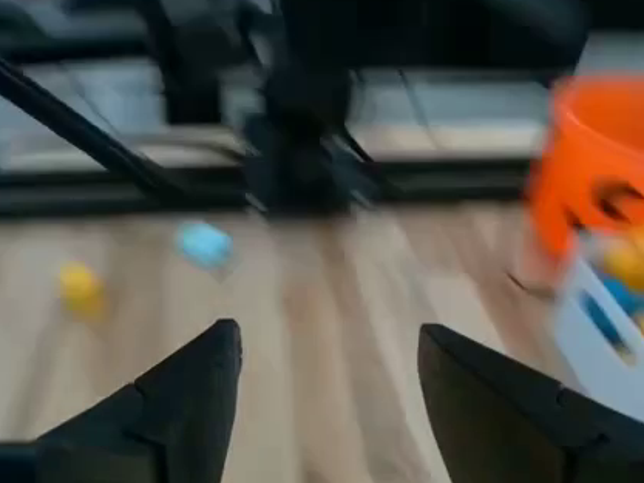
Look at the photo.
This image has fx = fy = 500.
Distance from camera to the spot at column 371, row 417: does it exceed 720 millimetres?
No.
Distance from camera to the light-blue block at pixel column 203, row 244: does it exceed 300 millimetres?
Yes.
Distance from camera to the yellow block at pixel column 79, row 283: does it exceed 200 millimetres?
Yes.
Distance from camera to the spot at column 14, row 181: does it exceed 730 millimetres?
No.
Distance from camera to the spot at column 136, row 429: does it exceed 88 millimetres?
No.
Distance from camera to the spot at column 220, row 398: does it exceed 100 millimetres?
No.
